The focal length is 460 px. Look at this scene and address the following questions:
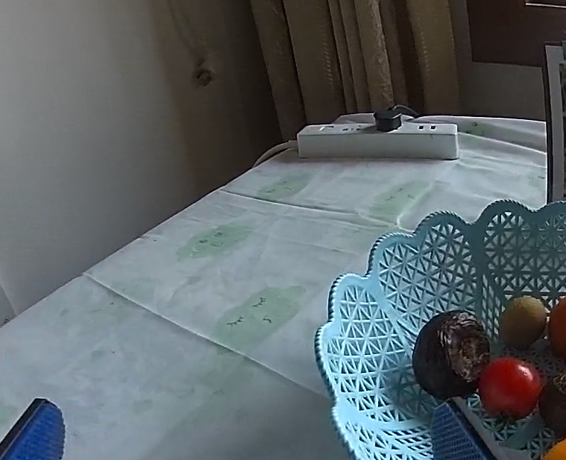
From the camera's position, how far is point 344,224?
1.223 feet

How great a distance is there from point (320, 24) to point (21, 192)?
0.576 m

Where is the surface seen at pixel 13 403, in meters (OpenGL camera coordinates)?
(-0.168, -0.106, -0.237)

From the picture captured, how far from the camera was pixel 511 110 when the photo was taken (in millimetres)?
785

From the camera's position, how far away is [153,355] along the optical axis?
264 mm

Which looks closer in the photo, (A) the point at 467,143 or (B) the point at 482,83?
(A) the point at 467,143

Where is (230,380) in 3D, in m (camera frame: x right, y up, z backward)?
(-0.027, -0.081, -0.236)

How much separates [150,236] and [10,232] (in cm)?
31.3

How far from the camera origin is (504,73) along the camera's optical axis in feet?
2.509

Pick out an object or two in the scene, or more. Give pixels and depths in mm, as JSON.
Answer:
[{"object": "tablecloth", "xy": [173, 383], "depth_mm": 240}, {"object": "cherry tomato", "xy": [510, 385], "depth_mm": 169}, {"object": "power strip", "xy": [379, 139], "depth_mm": 502}, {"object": "light blue lattice basket", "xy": [397, 421], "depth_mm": 176}]

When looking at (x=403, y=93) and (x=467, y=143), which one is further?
(x=403, y=93)

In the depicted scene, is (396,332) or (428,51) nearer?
(396,332)

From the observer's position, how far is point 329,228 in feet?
1.219

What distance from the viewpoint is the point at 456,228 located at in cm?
24.6

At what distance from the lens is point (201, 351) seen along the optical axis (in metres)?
0.260

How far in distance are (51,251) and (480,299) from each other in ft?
1.997

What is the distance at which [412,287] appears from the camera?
9.13 inches

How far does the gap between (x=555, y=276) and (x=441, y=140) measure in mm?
274
